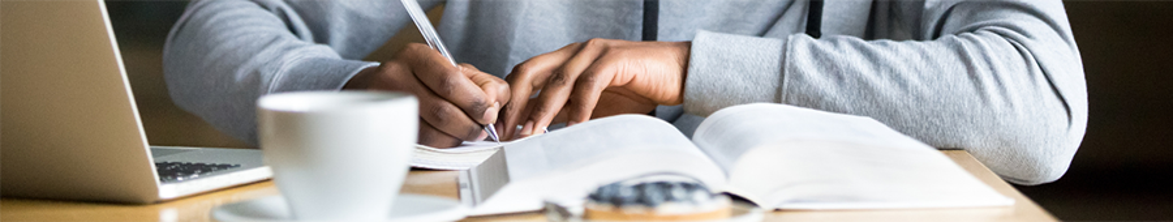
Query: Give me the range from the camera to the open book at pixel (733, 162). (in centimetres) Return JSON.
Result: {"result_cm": 62.3}
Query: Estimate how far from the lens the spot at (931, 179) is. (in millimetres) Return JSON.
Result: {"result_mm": 616}
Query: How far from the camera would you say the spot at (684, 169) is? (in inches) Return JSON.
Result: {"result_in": 23.3}
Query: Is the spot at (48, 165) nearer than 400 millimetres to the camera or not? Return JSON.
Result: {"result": false}
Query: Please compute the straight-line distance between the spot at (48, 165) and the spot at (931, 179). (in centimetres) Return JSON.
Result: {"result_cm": 67.1}
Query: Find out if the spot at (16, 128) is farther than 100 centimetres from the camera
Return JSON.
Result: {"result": false}
